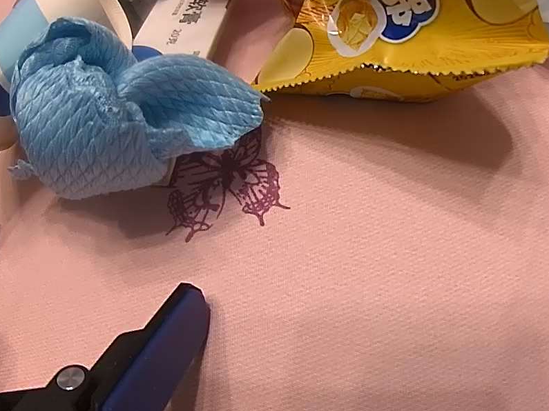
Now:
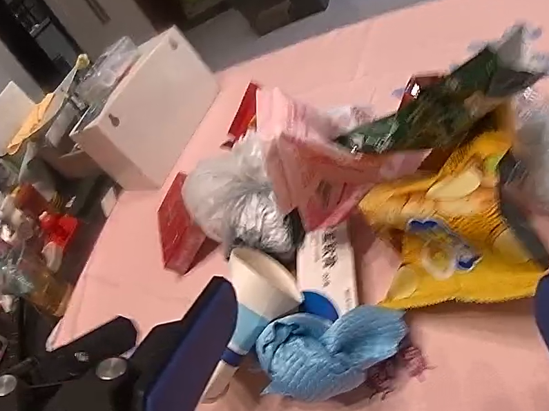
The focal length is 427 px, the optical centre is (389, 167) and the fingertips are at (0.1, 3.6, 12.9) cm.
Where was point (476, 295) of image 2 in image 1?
[406, 67]
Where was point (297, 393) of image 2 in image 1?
[40, 156]
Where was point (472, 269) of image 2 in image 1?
[410, 37]
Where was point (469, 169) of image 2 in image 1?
out of view
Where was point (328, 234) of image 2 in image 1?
out of view
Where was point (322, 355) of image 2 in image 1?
[99, 86]
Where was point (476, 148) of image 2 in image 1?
out of view
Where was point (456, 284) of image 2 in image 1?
[374, 58]
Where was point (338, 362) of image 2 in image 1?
[120, 110]
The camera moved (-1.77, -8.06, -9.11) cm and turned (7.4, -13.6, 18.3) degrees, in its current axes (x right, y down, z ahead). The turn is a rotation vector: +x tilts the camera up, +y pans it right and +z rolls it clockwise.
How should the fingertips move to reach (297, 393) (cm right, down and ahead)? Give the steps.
Same point in image 1: (40, 156)
Lens distortion: too large to triangulate
Estimated depth: about 18.8 cm
Right of the camera: about -4.6 cm
Down from the camera: about 11.3 cm
From the fingertips = (right, down, depth) - fingertips = (-4.6, 11.3, 18.8) - (0.1, 3.6, 12.9) = (-4.7, 7.7, 5.9) cm
Between the fingers? no
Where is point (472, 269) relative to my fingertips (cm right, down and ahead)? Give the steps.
Same point in image 1: (410, 37)
Lens distortion: small
With the camera's turn undone = (410, 37) rotated by (-7.4, 13.6, -18.3) degrees = (477, 76)
Parallax in y = 76 - 269 = -193 px
Pixels from centre = 76 - 167 = -91 px
Depth = (focal length * move down - pixels from centre * move ahead) / parallax = (427 * (-8.06) - (-91) * (-9.11)) / (-193) = (-3441.62 - 829.01) / (-193) = -4270.63 / (-193) = 22.1 cm
Right of the camera: about 4.4 cm
Down from the camera: about 5.5 cm
From the fingertips = (right, down, depth) - fingertips = (4.4, 5.5, 22.1) - (0.1, 3.6, 12.9) = (4.3, 1.9, 9.2) cm
Between the fingers? no
